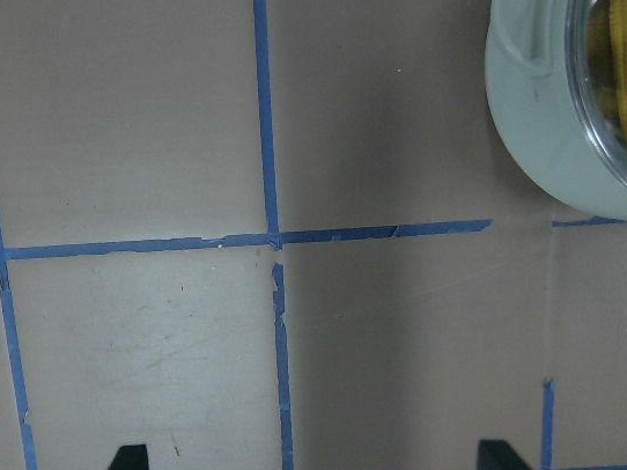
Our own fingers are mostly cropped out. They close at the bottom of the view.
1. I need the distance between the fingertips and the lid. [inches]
14.8 in
